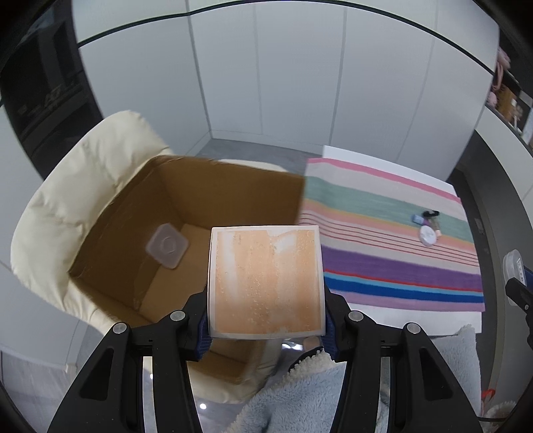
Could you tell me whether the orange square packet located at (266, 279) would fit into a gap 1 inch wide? No.
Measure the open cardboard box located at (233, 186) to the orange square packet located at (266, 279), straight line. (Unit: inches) 11.3 inches.
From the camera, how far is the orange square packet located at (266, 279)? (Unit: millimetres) 85 millimetres.
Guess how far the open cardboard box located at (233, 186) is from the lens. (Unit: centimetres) 35.2 centimetres.
